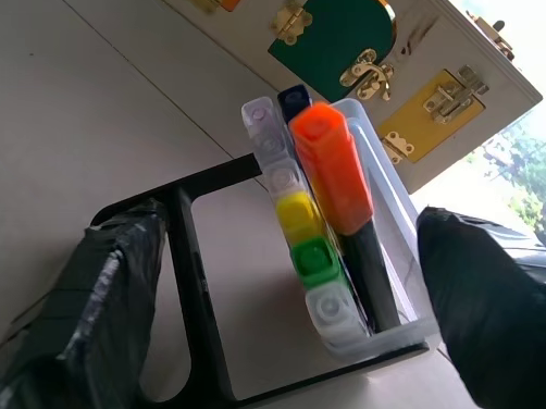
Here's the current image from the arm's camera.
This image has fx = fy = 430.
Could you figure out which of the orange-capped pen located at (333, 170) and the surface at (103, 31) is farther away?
Looks like the surface at (103, 31).

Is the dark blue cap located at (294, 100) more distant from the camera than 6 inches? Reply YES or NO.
NO

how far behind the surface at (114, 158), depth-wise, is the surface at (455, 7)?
3.6 inches.

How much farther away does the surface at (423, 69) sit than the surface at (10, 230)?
I'd say 6.6 inches.

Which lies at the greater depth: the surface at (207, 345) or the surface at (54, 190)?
Probably the surface at (54, 190).

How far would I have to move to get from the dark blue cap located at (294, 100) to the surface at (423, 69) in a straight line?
8.8 inches

